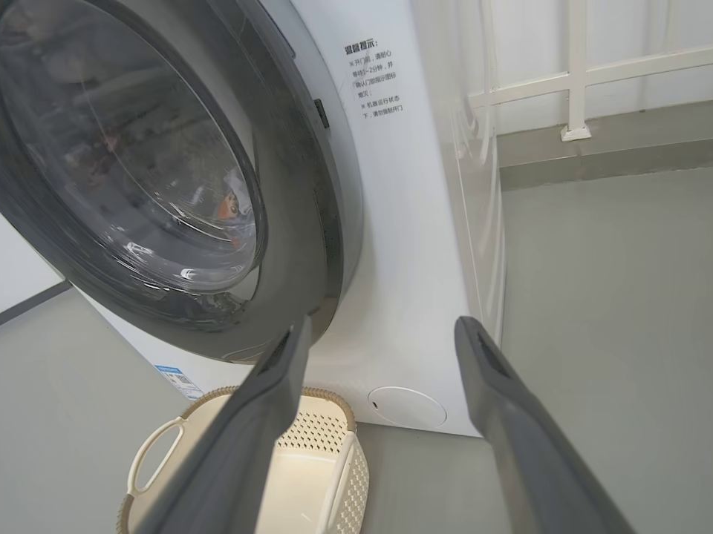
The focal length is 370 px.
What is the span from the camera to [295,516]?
18.41 inches

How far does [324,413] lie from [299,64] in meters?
0.391

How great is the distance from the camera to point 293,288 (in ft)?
0.986

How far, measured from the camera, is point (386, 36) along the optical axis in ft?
0.683

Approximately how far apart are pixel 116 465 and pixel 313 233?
0.662 metres

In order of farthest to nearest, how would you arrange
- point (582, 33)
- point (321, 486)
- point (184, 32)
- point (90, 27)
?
point (582, 33) → point (321, 486) → point (90, 27) → point (184, 32)

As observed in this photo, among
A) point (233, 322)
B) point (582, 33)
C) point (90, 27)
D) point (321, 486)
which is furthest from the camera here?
point (582, 33)

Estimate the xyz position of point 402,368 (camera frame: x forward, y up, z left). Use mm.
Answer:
(395, -112, -52)

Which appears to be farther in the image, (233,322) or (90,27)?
(233,322)

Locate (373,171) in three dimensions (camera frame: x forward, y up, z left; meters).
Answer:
(0.264, 0.070, -0.013)

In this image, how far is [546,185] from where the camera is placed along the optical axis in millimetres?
872

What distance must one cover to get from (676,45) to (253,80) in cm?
100.5

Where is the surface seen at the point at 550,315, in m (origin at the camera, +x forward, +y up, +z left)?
(0.563, -0.079, -0.314)

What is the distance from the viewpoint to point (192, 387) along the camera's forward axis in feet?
2.114

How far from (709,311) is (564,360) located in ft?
0.707

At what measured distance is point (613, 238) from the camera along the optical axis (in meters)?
0.653

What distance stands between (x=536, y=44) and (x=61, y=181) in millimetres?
945

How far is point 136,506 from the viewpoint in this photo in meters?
0.430

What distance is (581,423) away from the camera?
42.0 centimetres

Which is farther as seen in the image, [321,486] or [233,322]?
[321,486]

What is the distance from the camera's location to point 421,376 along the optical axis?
393mm

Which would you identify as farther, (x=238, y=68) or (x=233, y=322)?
(x=233, y=322)

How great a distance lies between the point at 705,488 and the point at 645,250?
411 millimetres
